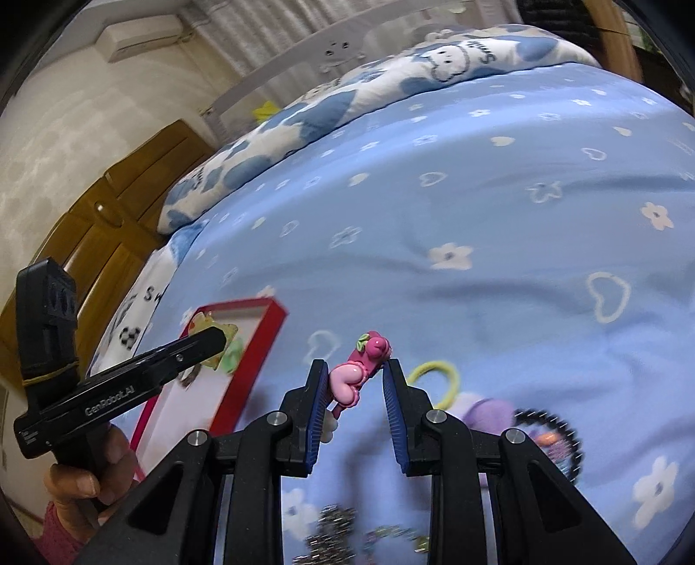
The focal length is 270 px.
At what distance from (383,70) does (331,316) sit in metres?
0.896

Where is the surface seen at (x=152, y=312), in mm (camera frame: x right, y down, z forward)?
(-583, 42, 621)

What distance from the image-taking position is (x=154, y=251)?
3.193 ft

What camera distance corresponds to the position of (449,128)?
1.281 ft

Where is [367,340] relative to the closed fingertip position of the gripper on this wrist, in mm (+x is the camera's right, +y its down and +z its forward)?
(6, -16, -4)

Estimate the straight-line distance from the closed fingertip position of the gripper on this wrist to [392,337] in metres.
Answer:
0.084

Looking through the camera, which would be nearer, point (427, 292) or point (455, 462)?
point (455, 462)

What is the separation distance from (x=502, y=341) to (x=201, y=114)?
1.959 m

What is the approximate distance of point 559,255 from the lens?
0.166m

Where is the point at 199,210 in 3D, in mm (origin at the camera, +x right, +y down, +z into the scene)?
(-647, -372, 954)

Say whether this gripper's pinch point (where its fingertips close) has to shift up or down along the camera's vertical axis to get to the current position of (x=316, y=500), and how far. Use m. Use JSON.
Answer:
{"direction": "down", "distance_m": 0.105}

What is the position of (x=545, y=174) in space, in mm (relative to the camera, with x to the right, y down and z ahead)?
(221, -141, 221)

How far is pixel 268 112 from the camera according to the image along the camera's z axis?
123.5cm

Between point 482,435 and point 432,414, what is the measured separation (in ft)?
0.062

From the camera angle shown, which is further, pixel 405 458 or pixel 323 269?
pixel 323 269

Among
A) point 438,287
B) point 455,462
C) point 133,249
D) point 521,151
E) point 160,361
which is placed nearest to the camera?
point 455,462

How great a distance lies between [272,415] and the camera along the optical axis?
78 millimetres

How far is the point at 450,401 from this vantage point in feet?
0.495

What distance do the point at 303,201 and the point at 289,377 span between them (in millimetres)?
350

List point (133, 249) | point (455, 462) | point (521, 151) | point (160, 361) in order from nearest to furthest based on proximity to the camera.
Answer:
point (455, 462) → point (160, 361) → point (521, 151) → point (133, 249)

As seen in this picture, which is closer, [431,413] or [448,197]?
[431,413]

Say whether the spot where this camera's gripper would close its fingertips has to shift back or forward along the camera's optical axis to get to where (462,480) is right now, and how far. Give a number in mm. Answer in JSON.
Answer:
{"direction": "back", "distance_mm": 79}

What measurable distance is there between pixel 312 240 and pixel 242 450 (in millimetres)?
329

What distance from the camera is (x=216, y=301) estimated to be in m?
0.417

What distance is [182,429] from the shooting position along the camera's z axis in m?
0.259

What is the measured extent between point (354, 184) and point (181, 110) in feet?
5.921

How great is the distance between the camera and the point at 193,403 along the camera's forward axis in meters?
0.280
